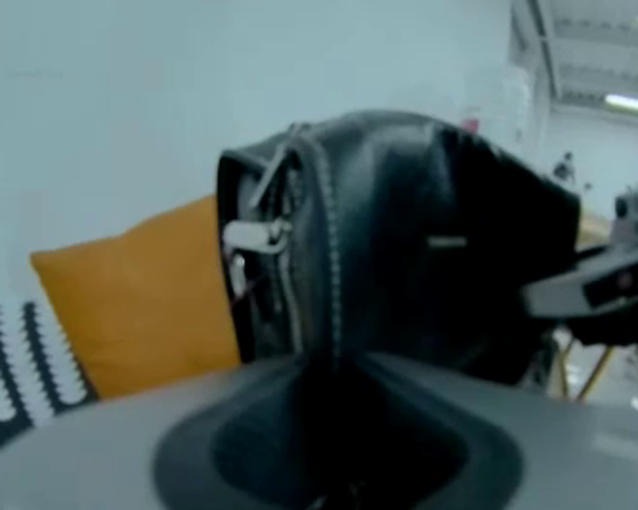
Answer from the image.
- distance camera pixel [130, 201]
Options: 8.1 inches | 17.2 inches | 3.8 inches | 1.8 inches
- 17.2 inches
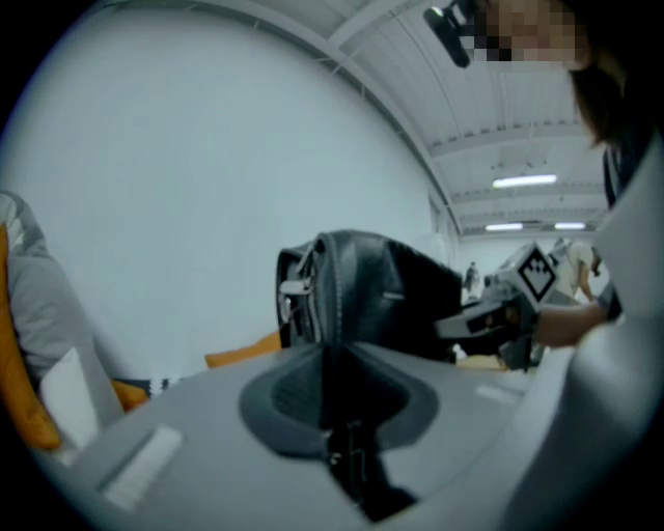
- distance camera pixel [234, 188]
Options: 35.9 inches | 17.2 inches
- 17.2 inches
